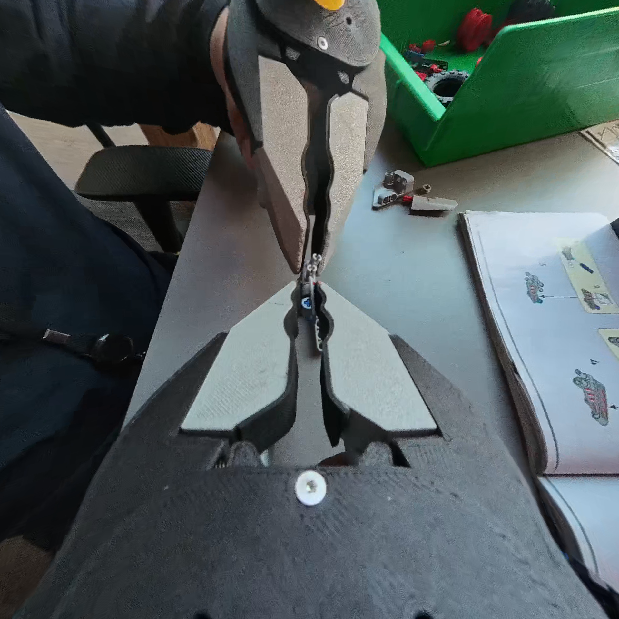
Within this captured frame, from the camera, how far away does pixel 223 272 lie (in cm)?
20.7

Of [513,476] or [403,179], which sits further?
[403,179]

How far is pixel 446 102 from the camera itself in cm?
23.9

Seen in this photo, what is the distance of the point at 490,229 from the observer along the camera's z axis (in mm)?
216

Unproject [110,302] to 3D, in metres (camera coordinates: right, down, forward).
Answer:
(-0.187, -0.006, 0.244)

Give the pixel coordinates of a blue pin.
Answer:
(306, 303)

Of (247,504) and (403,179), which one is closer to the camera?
(247,504)

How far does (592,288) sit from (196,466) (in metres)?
0.282

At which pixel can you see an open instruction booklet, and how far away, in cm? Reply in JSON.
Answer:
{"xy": [552, 335], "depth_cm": 17.7}

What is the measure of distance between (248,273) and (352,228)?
0.097 m

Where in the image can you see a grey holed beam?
(317, 335)

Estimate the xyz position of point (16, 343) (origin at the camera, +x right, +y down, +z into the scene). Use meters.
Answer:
(-0.212, 0.025, 0.188)

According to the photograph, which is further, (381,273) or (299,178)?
(381,273)

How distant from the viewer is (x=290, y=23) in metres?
0.123

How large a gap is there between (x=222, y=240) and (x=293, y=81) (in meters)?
0.124

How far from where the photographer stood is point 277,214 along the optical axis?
5.36 inches

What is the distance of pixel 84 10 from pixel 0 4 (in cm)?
5.8

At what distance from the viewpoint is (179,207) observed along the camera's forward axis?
3.878ft

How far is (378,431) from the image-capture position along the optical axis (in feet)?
0.210

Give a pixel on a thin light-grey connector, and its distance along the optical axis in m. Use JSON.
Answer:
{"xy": [314, 264], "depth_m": 0.145}

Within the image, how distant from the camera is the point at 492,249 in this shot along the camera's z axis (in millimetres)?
208

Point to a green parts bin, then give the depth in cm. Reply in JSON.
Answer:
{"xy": [502, 100], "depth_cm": 19.9}
